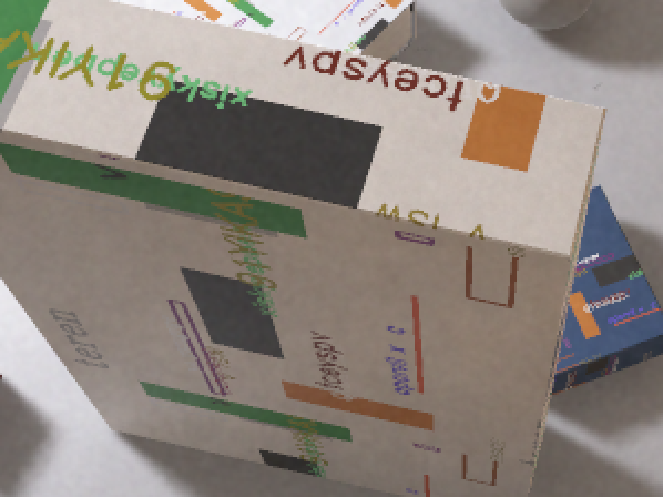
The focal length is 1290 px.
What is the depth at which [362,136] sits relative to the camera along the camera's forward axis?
39.1 cm

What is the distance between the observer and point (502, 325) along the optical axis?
422 mm

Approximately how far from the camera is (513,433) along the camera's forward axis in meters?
0.513

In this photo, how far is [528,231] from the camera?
0.372 meters

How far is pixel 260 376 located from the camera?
1.749 ft
